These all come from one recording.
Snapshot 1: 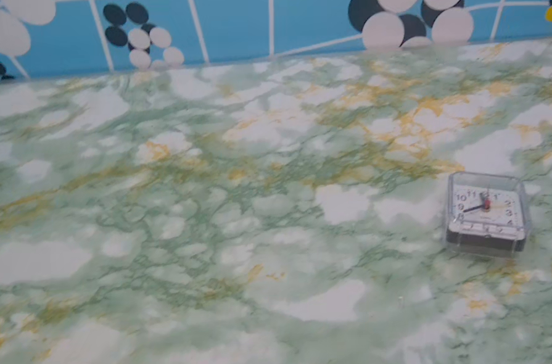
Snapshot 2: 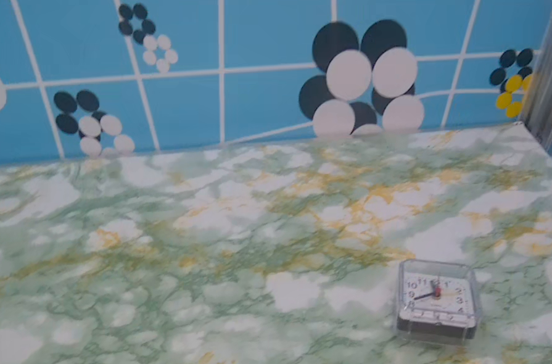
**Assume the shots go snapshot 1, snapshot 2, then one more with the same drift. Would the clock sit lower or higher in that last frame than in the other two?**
lower

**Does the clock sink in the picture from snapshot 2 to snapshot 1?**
no

